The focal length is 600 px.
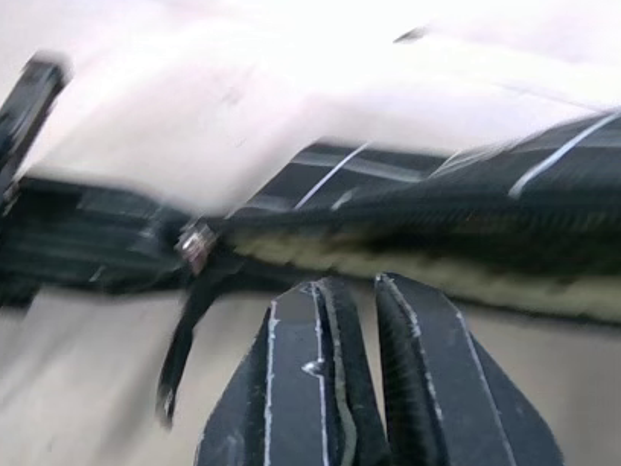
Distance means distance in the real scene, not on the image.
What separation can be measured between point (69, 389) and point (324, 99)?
6.50 inches

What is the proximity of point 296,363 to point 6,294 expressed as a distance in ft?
0.463

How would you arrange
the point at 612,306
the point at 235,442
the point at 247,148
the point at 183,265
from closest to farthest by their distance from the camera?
the point at 235,442 → the point at 612,306 → the point at 183,265 → the point at 247,148

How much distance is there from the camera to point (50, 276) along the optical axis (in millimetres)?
166

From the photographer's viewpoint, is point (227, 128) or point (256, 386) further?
point (227, 128)

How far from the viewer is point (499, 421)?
63 millimetres

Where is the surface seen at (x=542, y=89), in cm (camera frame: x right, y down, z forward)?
(9.1, -5.7, 23.9)

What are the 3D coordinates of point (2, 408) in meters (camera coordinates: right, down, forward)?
(-0.112, 0.064, 0.213)

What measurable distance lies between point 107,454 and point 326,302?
0.138 meters

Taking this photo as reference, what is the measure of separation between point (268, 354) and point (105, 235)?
111 mm

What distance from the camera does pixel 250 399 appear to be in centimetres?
6.5

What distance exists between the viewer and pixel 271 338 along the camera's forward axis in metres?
0.073

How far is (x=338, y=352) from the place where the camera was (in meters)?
0.073

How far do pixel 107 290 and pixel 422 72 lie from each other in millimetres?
172

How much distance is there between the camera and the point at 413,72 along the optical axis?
10.68 inches

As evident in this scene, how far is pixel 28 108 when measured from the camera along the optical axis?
18.1cm

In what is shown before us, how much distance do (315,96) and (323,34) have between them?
0.046 meters

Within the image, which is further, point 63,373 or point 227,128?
point 227,128

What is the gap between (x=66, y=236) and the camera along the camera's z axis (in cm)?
16.7

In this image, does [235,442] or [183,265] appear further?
[183,265]

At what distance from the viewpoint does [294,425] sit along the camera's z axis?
61 millimetres

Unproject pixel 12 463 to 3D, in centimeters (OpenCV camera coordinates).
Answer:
(-10.1, 7.8, 19.7)

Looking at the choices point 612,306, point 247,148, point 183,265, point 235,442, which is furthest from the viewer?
point 247,148
